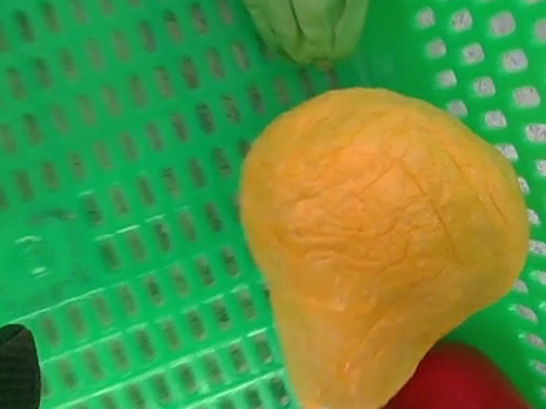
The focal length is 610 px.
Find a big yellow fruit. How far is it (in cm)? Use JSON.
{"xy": [384, 215], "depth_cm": 9.9}
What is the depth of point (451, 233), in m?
0.10
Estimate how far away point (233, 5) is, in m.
0.15
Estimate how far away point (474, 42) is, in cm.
12.2
